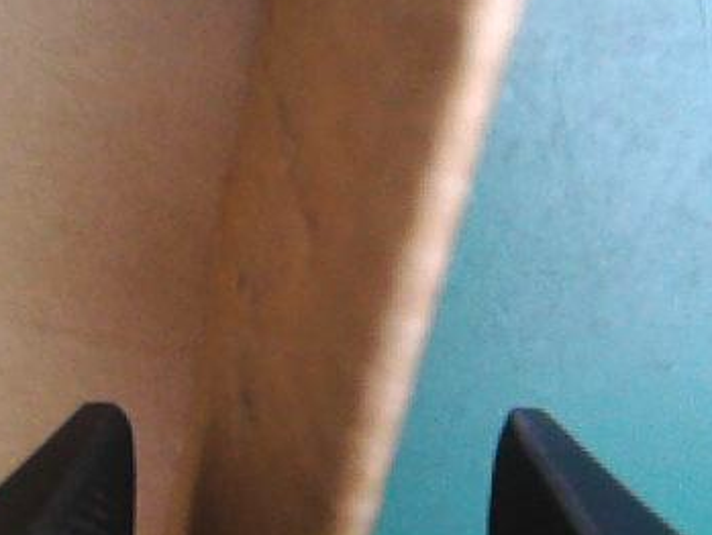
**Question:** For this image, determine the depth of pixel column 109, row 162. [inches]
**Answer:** Roughly 6.2in from the viewpoint.

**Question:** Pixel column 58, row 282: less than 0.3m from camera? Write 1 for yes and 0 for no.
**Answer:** 1

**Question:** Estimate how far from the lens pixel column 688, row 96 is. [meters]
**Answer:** I'd say 0.167m.

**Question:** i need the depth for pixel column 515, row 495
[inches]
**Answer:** It's 4.4in away.

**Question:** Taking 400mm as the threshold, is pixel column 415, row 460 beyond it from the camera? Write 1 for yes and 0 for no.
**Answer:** 0

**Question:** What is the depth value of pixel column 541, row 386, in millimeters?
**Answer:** Approximately 182mm.

